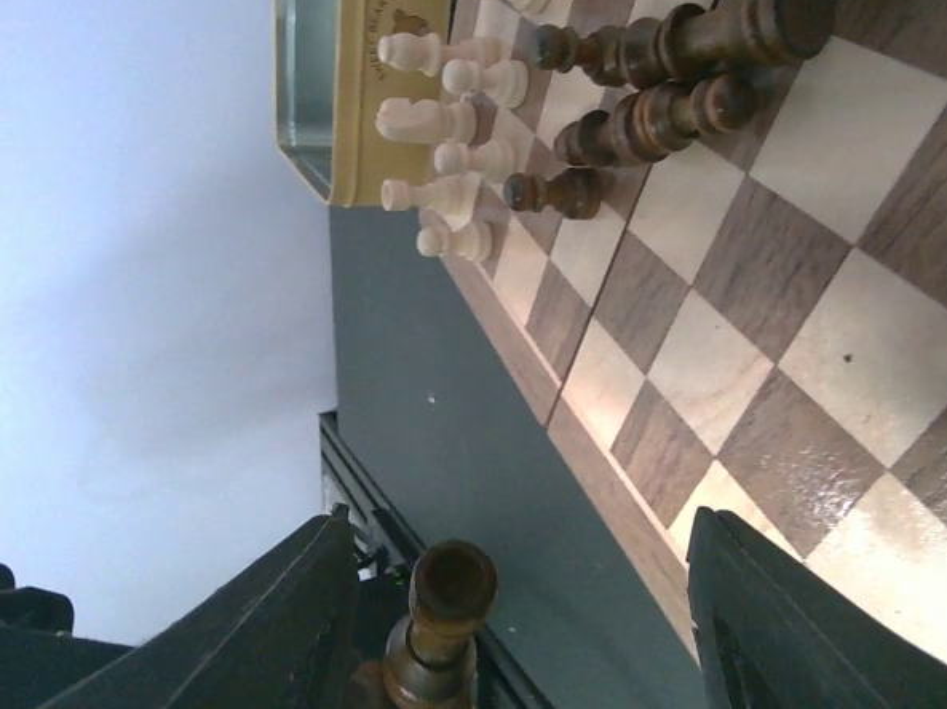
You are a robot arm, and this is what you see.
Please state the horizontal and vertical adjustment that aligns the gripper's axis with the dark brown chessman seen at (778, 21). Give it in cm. 4.5 right, 7.3 up
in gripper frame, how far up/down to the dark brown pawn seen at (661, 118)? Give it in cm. 5.3 up
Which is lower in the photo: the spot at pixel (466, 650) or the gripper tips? the spot at pixel (466, 650)
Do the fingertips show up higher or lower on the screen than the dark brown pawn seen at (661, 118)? lower
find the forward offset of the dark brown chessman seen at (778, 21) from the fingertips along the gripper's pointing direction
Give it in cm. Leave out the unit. 5.2
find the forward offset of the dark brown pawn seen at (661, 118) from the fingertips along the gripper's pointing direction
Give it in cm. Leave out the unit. 7.5
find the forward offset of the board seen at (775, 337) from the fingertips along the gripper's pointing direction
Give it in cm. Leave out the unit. 5.0
